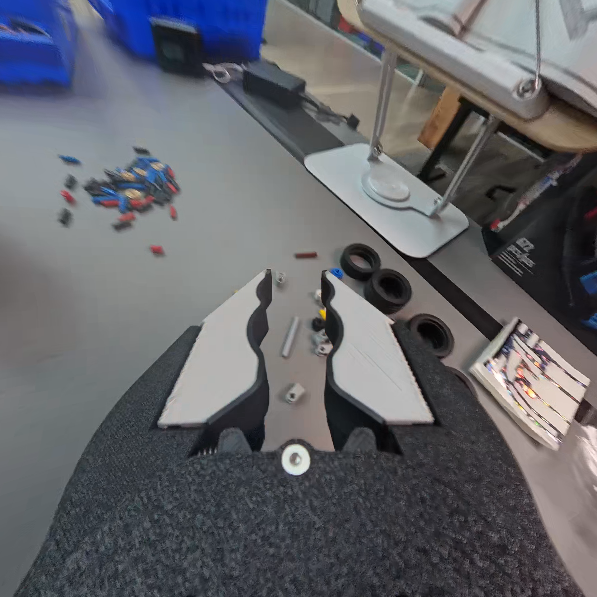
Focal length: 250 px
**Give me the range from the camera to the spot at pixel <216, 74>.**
0.473 m

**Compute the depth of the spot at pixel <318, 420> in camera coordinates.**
0.189 m

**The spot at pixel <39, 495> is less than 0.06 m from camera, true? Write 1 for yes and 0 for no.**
0

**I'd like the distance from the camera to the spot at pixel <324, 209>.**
0.327 m

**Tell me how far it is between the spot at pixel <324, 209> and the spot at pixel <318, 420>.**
0.251 m

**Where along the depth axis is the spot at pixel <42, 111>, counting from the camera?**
0.315 m

